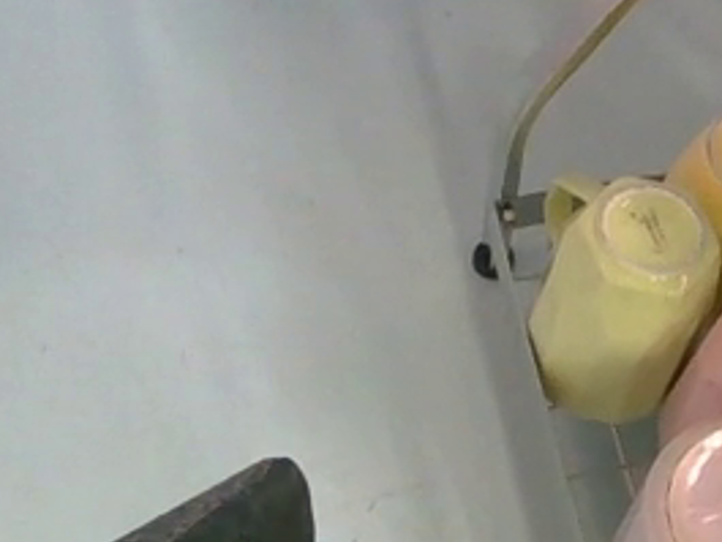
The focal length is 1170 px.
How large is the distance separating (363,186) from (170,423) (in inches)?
6.95

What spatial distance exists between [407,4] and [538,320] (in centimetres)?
30.6

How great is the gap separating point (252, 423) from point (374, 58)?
0.255 m

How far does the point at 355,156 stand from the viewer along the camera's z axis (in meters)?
0.716

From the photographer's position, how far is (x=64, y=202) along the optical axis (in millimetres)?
702

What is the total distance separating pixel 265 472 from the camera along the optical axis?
144 mm

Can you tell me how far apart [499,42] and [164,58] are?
0.203m

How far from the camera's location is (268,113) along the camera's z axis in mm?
734

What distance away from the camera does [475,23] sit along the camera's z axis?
2.527 ft

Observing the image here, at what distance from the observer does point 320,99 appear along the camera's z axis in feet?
2.424

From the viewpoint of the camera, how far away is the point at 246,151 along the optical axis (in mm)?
720

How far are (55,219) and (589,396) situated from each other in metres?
0.319

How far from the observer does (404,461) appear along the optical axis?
2.012 ft

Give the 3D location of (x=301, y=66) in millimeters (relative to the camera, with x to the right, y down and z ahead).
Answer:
(-31, -124, 752)

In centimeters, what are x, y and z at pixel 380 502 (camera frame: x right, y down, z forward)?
(1.2, 11.7, 60.2)

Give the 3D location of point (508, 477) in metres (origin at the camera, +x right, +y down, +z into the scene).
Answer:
(0.077, 0.108, 0.606)

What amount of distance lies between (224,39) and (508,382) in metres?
0.286

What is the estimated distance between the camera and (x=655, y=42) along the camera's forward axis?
2.502 ft
